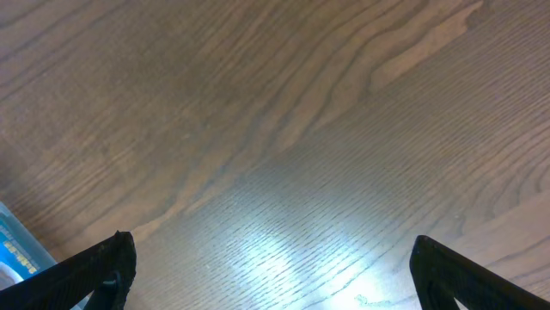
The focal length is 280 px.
What distance separates point [482, 59] from the camera? [meters] Roughly is fine. Number only. 0.26
Guess how far point [27, 195] is from the lens. [meters] Roughly is fine. Number only. 0.29
What's the z-distance of point [95, 228] from the camera? [meters] Roughly is fine. Number only. 0.30
